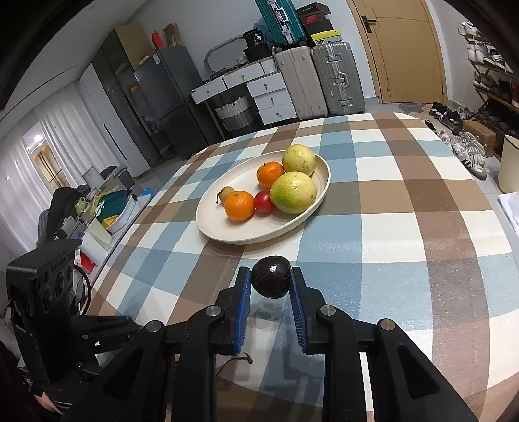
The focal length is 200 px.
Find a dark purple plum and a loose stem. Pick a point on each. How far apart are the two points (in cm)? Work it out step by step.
Dark purple plum: at (271, 281), depth ≈ 11.7 cm
Loose stem: at (248, 359), depth ≈ 14.0 cm
Offset across the image ≈ 8.1 cm
Depth offset = 14.0 − 11.7 = 2.3 cm
Straight-line distance = √(offset across the image² + depth offset²) = √(8.1² + 2.3²) = 8.4 cm
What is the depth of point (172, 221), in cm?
34.9
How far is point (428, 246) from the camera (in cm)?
14.8
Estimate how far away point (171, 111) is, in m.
1.792
